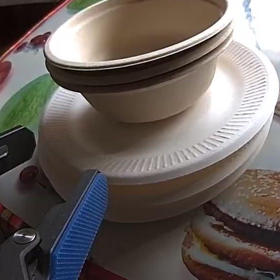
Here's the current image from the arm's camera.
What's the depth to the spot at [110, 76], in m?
0.152 meters
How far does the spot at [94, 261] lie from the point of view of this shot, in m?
0.176 meters
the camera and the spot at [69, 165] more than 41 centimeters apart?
No
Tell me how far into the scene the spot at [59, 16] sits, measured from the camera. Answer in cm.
42.7 centimeters
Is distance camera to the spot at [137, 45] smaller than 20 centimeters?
No
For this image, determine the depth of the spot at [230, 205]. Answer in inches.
6.8 inches
